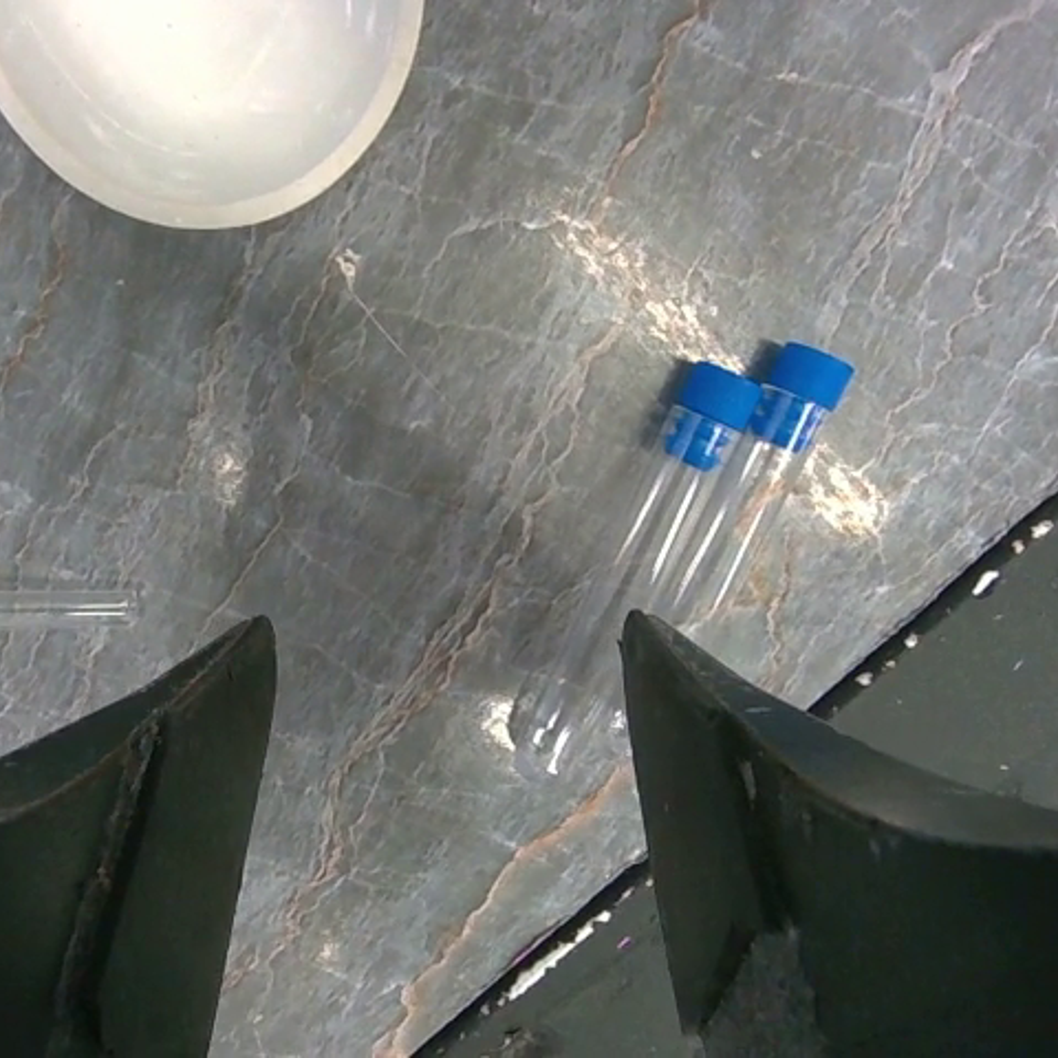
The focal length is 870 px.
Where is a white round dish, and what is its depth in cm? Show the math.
Pixel: (184, 111)
Opposite edges: (5, 114), (386, 114)
Span in pixels = 386 - 5 = 381 px
Real span ≈ 5.4 cm
Distance from the camera = focal length · real span / span in pixels = 870 · 5.4 / 381 = 12.3 cm
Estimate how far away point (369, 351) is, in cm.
15.3
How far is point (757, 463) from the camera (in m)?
0.16
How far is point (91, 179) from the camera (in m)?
0.12
